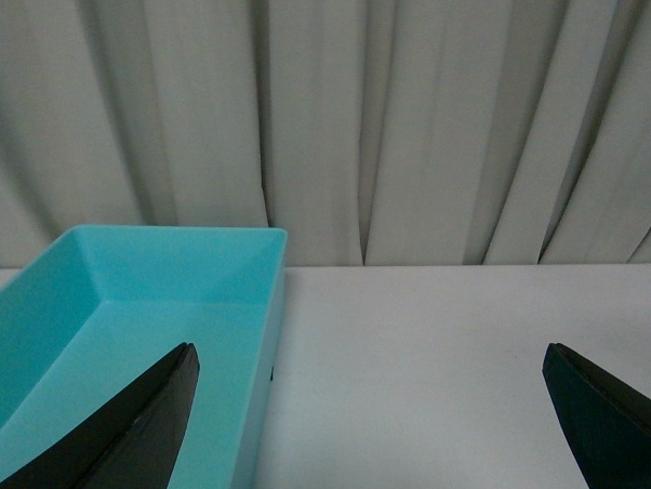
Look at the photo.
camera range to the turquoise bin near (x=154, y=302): 506 millimetres
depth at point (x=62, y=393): 396 millimetres
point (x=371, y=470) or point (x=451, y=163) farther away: point (x=451, y=163)
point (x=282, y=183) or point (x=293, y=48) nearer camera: point (x=293, y=48)
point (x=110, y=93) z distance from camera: 456 millimetres
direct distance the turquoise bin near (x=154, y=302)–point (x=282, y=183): 207 millimetres
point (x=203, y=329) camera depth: 467 millimetres
